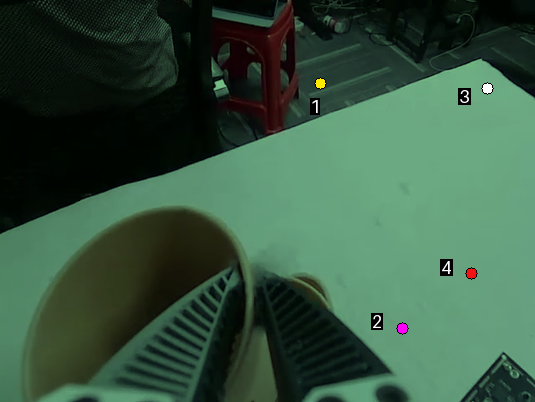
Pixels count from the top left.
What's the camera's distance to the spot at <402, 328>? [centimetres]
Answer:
It's roughly 35.0 cm from the lens.
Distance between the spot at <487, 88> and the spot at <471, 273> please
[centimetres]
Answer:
Roughly 26.2 cm in a straight line.
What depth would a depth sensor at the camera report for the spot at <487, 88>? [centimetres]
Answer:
Looks like 49.7 cm.
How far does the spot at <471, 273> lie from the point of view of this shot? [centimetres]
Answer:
Roughly 37.7 cm.
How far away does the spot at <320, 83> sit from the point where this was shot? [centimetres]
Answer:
I'd say 152.6 cm.
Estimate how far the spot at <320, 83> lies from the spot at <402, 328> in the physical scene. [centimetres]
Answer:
Roughly 131.4 cm in a straight line.
